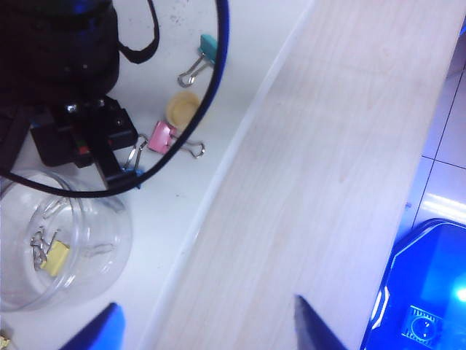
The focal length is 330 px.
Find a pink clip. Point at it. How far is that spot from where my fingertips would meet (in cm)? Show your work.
Where the fingertips would meet: pixel (206, 308), depth: about 9.5 cm
Pink clip: pixel (161, 140), depth: about 28.6 cm
Forward = object depth - fingertip depth = 28.6 - 9.5 = 19.1 cm
Right of the fingertips: about -5.8 cm
Down from the fingertips: about -6.9 cm
Total distance = sqrt(forward^2 + right^2 + down^2) = sqrt(19.1^2 + (-5.8)^2 + (-6.9)^2) = 21.1 cm
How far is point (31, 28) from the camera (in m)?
0.151
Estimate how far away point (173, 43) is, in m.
0.315
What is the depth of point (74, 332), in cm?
27.0
